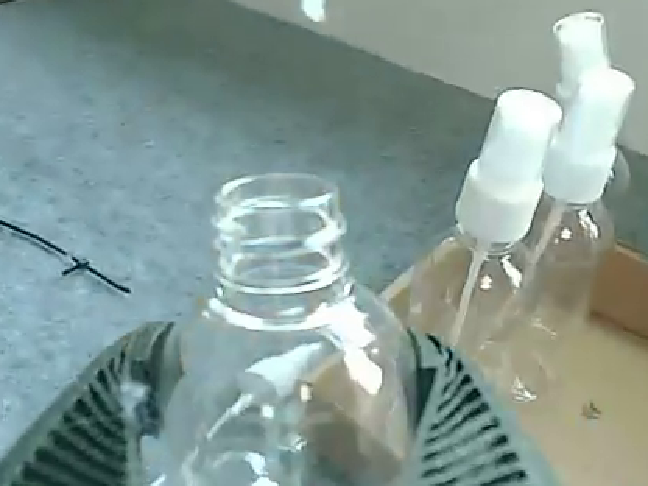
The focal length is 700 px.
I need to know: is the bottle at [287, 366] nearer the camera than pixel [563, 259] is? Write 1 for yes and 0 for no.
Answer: 1
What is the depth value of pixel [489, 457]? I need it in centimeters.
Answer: around 9.1cm
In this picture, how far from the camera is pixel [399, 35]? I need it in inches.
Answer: around 21.4in
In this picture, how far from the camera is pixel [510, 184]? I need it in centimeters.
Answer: around 20.0cm
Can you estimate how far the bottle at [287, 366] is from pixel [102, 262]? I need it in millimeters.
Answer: around 279mm
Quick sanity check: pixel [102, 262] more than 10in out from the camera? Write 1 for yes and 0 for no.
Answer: 1
